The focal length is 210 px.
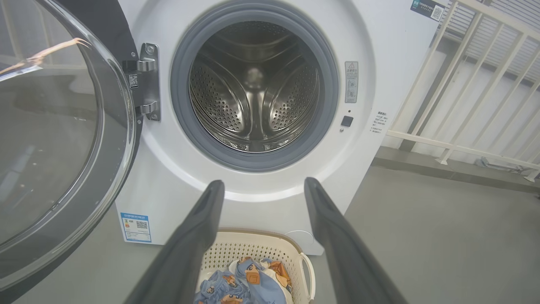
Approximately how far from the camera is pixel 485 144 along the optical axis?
1.513 metres

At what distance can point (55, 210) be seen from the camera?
0.823 ft

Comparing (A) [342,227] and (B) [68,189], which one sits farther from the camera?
(B) [68,189]

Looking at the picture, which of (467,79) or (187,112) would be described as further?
(467,79)

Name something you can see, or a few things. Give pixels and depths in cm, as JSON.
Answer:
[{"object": "washing machine door", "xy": [50, 127], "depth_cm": 23.6}]

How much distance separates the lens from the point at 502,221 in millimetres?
1147

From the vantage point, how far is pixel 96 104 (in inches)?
10.12

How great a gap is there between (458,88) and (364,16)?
4.891 ft

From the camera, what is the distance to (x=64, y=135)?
251 millimetres

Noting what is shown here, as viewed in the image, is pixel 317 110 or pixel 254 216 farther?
pixel 254 216

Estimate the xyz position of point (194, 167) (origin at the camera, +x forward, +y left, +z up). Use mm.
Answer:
(482, 179, -12)

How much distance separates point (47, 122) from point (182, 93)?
208mm

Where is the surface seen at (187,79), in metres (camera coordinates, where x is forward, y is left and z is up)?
(0.386, 0.156, 0.156)

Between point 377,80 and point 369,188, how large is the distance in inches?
34.63

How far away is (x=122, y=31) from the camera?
0.932 feet

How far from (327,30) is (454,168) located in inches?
67.43

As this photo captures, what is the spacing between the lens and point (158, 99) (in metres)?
0.399

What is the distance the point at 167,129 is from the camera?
0.432 metres
